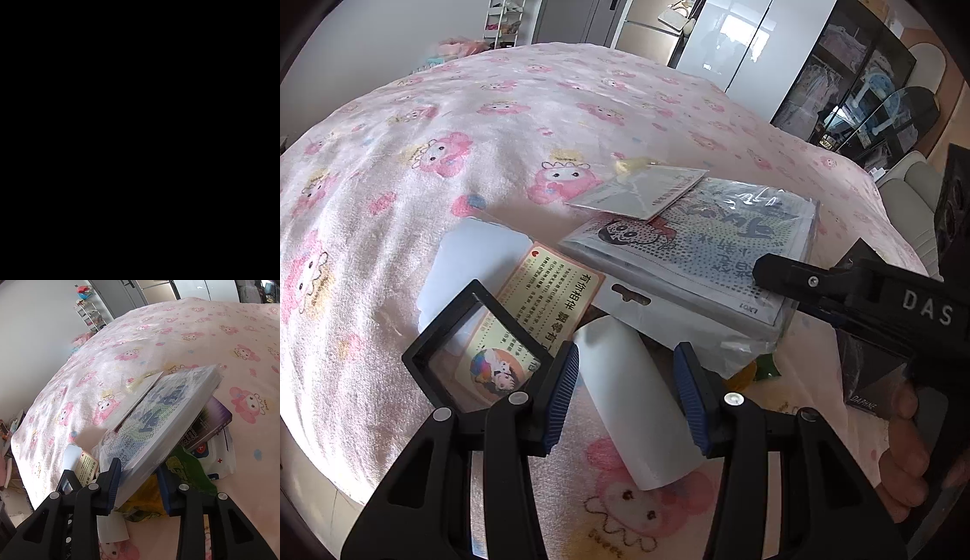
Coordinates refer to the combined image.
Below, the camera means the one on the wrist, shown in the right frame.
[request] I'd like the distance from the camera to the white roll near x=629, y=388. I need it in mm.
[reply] 131 millimetres
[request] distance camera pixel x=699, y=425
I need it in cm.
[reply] 7.1 centimetres
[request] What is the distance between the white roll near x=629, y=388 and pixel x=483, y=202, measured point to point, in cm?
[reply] 19.2 centimetres
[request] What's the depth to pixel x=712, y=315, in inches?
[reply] 5.4 inches
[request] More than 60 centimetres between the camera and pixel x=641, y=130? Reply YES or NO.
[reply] NO
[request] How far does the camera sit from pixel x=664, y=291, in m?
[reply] 0.153 metres
